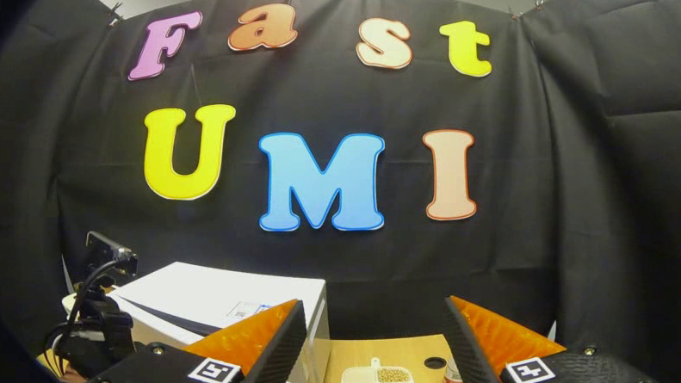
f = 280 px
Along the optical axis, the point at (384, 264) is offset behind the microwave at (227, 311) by 33.3 cm.
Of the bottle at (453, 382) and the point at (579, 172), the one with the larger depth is the point at (579, 172).
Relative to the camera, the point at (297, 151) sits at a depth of 72.9 cm.
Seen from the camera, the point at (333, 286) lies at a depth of 73.4 cm.
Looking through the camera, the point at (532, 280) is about 65.8 cm away.
